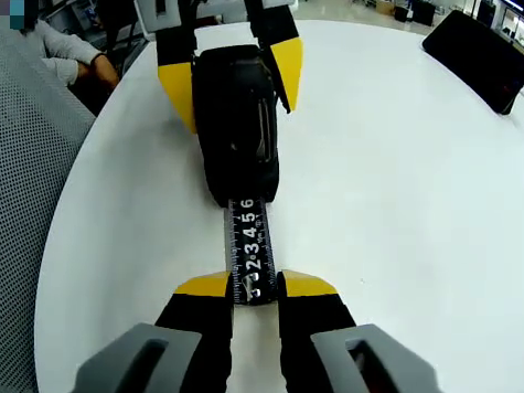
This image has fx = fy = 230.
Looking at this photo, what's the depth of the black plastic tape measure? Around 12.7 cm.
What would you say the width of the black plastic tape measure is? Around 2.2 cm.
